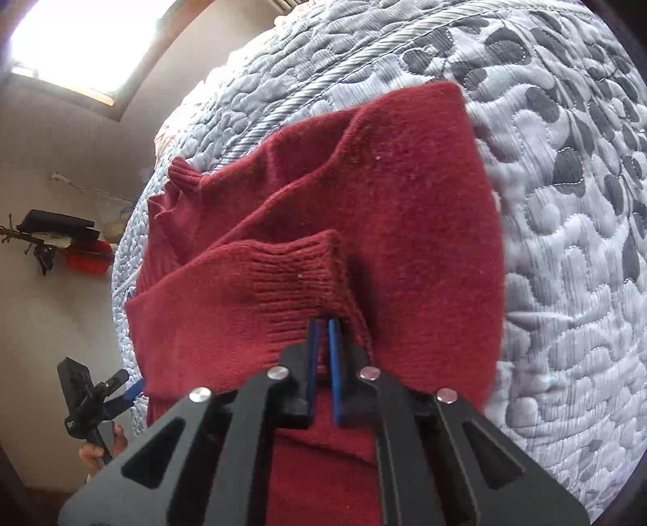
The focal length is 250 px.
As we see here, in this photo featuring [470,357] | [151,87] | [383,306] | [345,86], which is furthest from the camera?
[151,87]

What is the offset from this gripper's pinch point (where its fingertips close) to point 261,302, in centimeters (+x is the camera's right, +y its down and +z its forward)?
(-3.8, -1.5, 0.9)

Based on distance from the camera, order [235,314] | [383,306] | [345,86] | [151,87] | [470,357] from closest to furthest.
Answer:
[470,357] < [383,306] < [345,86] < [235,314] < [151,87]

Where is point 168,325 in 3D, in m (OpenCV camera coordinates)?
(-0.174, 0.066, 0.231)

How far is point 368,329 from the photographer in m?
0.10

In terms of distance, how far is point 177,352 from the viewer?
212 mm

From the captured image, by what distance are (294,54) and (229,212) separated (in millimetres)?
130

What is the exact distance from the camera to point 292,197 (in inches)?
4.89

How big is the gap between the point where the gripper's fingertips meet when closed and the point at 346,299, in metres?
0.04

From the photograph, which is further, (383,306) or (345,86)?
(345,86)

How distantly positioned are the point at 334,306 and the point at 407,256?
0.04 metres

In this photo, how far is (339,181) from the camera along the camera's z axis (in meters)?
0.11

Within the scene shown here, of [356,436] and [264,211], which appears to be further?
[264,211]

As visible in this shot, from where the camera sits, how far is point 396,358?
0.09 metres

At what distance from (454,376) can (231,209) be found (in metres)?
0.17

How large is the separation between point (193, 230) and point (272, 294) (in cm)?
13.1

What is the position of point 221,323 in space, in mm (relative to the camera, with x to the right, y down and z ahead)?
(-74, 42, 164)

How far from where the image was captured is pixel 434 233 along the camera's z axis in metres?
0.08

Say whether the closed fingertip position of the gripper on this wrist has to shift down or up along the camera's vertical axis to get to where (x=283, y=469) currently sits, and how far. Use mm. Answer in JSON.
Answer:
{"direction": "down", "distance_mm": 108}

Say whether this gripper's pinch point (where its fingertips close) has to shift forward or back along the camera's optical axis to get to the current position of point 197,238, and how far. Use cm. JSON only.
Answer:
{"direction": "forward", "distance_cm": 7.6}

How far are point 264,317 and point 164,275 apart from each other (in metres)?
0.20

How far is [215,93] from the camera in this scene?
19.2cm

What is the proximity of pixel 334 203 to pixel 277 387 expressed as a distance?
81mm

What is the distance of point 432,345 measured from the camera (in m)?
0.08

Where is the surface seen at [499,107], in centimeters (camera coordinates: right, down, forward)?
(7.9, -7.2, 7.4)

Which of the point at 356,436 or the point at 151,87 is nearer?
the point at 356,436

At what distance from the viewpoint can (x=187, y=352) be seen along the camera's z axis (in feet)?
0.65
